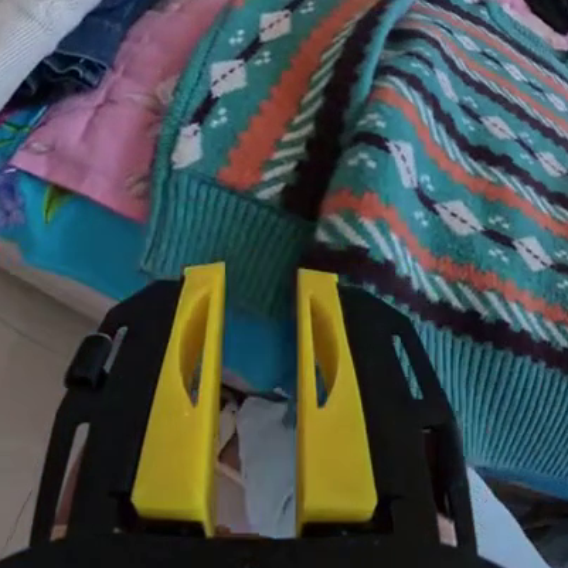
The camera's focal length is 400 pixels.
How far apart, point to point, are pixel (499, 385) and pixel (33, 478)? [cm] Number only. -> 69.8
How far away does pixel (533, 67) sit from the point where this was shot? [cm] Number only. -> 39.8
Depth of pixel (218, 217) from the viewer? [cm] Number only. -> 23.7
